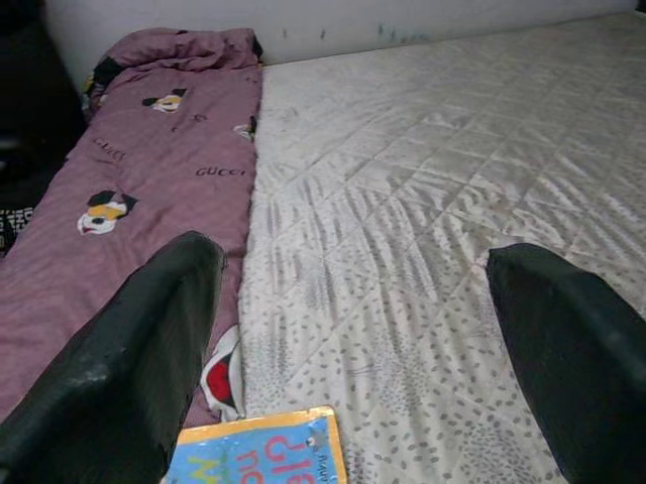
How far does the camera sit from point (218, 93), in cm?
108.2

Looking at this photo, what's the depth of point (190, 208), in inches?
28.4

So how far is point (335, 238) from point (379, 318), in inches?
6.6

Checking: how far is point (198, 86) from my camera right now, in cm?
113.1

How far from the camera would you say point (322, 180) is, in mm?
783

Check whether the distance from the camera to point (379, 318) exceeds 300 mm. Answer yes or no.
Yes.

